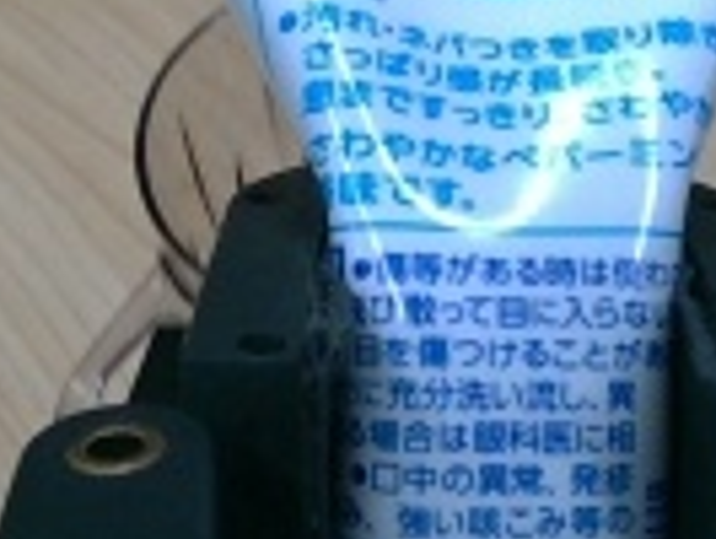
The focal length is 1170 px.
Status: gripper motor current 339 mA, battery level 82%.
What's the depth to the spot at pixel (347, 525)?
About 89mm.
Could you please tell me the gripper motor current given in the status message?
The gripper motor current is 339 mA.
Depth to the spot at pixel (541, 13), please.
About 91mm.
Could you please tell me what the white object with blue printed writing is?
A toothpaste tube
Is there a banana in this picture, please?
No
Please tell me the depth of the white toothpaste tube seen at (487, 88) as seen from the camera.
About 91mm.
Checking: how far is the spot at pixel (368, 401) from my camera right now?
About 89mm.
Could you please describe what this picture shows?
A white tube with blue Japanese text is held between dark gripper jaws above a light wood-grain surface, with a clear, curved object partly visible behind the left jaw.
